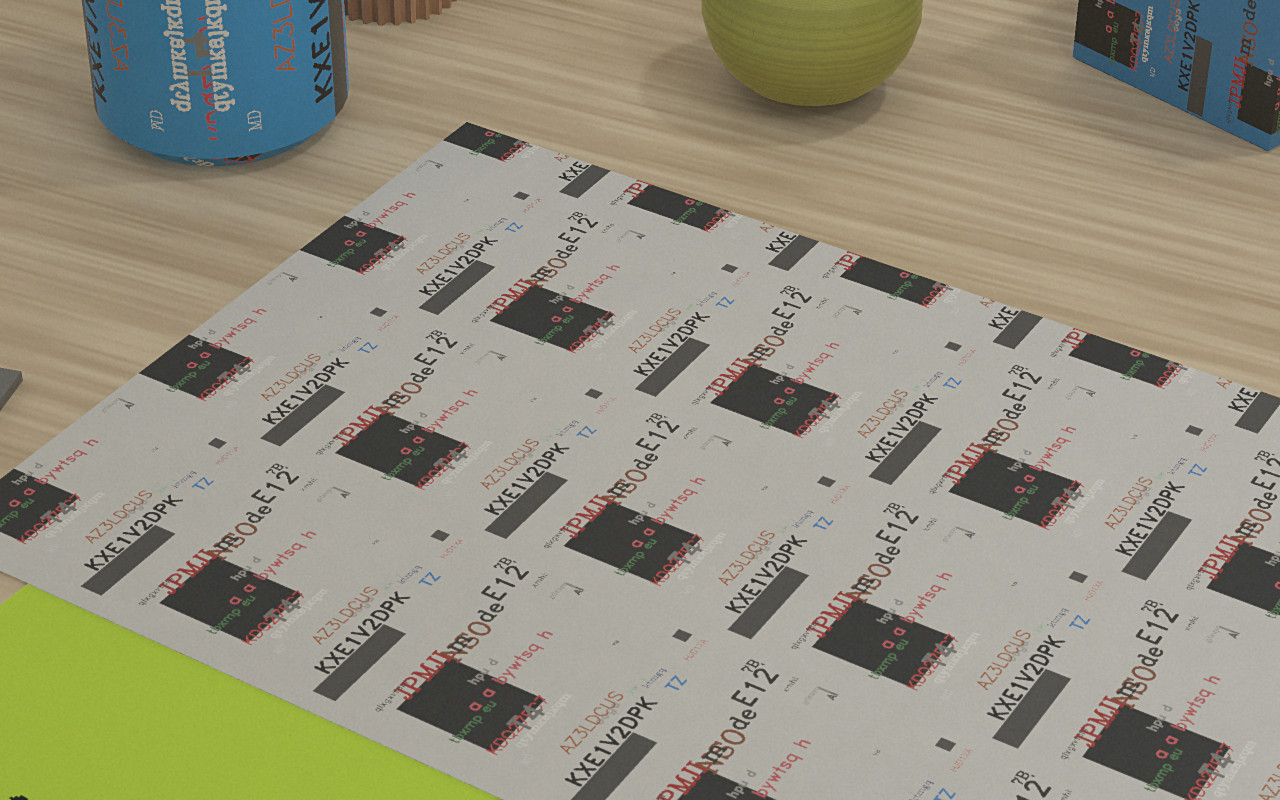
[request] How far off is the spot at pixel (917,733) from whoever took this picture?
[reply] roughly 60.3 cm
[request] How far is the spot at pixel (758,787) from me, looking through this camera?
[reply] roughly 59.0 cm
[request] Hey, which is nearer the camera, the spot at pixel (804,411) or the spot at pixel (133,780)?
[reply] the spot at pixel (133,780)
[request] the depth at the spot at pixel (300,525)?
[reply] roughly 65.7 cm
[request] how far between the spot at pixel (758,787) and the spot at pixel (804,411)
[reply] roughly 12.7 cm
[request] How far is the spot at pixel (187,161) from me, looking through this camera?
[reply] roughly 77.5 cm
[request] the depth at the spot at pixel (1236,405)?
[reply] roughly 69.4 cm
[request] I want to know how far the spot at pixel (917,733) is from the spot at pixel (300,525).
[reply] roughly 14.8 cm
